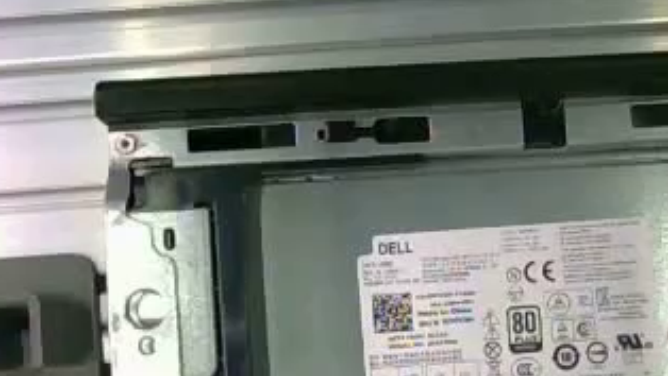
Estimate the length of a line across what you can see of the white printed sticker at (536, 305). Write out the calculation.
Physical span ~ 7.6 cm
Edge pixels: (362, 319), (651, 297)
Apparent span = sqrt((651 - 362)**2 + (319 - 297)**2) = 290 px
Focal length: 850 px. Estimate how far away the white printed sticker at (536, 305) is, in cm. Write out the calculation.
Depth = focal length * physical span / apparent span = 850 * 7.6 / 290 = 22.3 cm
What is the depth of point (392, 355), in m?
0.22
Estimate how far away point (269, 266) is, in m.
0.22
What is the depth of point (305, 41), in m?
0.38
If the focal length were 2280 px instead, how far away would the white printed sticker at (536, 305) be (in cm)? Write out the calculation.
Depth = focal length * physical span / apparent span = 2280 * 7.6 / 290 = 59.8 cm
